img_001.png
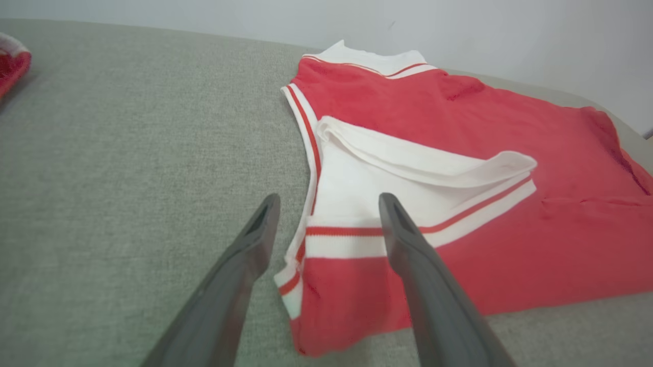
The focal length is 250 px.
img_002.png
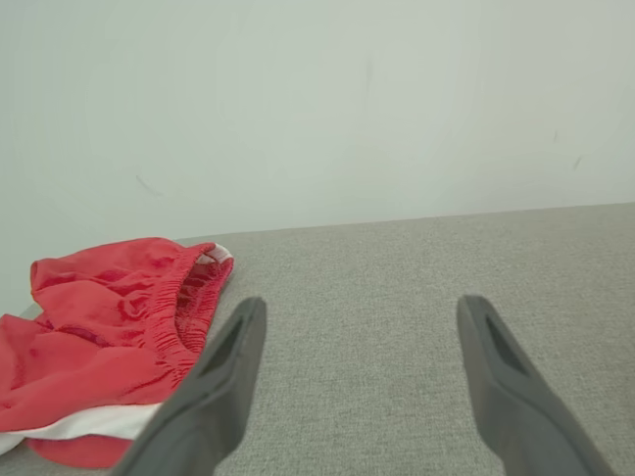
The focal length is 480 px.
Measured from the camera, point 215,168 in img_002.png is 67.1 cm away.
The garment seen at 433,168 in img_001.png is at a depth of 16.5 cm.
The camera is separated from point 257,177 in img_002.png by 67.0 cm.
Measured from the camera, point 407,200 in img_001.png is 15.2 cm away.
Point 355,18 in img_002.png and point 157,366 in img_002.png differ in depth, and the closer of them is point 157,366 in img_002.png.
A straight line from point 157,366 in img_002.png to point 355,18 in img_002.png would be 48.9 cm long.
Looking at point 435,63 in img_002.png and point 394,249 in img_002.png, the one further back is point 435,63 in img_002.png.
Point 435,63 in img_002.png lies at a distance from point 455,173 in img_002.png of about 13.9 cm.
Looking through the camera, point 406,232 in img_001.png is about 8.8 cm away.
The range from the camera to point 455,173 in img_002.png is 64.0 cm.
